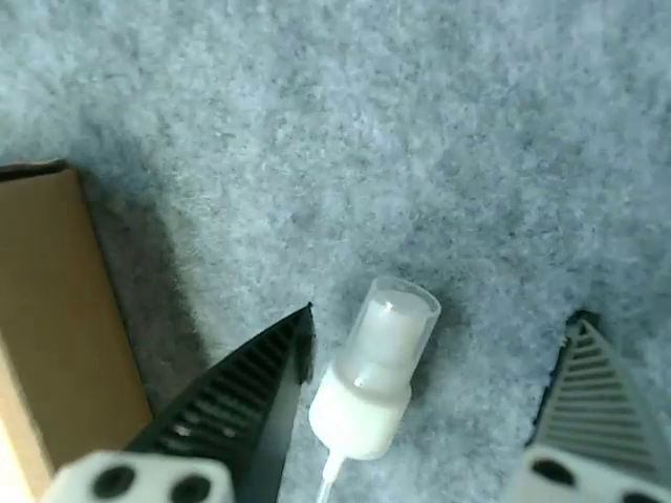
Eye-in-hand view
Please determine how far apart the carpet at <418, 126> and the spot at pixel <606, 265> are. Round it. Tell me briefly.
Around 5 cm, point to point.

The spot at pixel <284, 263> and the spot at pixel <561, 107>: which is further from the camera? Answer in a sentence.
That would be the spot at pixel <284, 263>.

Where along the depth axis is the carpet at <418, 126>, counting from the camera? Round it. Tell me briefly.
Around 11 cm.

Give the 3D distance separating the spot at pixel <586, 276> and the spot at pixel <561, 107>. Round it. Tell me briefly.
Somewhere around 4 cm.

